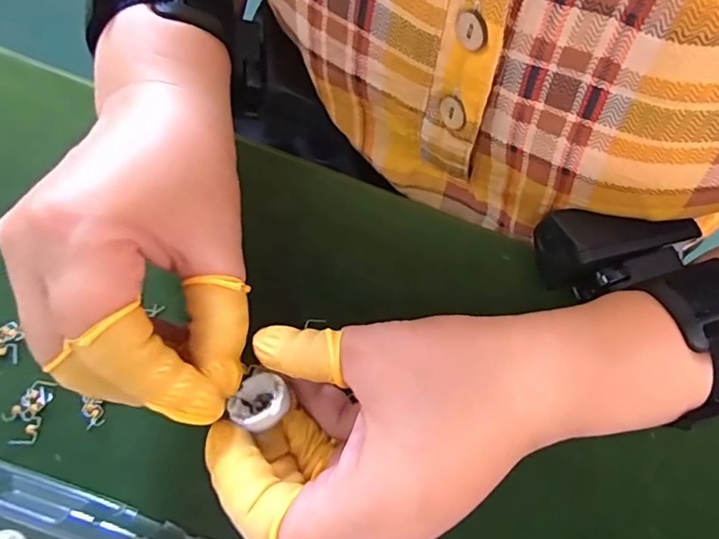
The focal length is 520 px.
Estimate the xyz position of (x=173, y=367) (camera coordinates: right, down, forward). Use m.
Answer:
(-0.057, 0.031, 0.177)

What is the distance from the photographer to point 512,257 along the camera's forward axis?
0.824ft

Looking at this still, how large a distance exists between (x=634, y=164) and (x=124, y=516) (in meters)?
0.256

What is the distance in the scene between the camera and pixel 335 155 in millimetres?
364

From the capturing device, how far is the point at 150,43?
21.6cm

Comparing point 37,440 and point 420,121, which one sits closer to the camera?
point 420,121

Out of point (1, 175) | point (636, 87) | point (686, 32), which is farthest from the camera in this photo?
point (1, 175)

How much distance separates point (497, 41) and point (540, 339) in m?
0.097

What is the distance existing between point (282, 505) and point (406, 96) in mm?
156

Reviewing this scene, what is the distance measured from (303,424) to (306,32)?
0.160 meters

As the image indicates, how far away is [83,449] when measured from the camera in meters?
0.263

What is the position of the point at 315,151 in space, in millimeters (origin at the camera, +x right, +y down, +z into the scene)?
(-27, -80, 364)

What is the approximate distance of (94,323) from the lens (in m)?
0.163

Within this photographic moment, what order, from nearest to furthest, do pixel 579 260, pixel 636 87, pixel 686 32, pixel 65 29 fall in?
pixel 686 32, pixel 636 87, pixel 579 260, pixel 65 29

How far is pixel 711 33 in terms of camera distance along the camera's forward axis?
126 millimetres

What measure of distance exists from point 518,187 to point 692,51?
89 mm

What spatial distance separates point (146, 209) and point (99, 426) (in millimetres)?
138

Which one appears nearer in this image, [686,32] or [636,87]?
[686,32]

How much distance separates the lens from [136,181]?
177mm

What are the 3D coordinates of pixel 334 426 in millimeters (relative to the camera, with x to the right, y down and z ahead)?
(-8, 64, 217)

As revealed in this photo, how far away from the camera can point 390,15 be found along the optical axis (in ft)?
0.627

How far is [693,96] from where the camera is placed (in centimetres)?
14.3

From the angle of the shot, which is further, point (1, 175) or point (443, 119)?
point (1, 175)
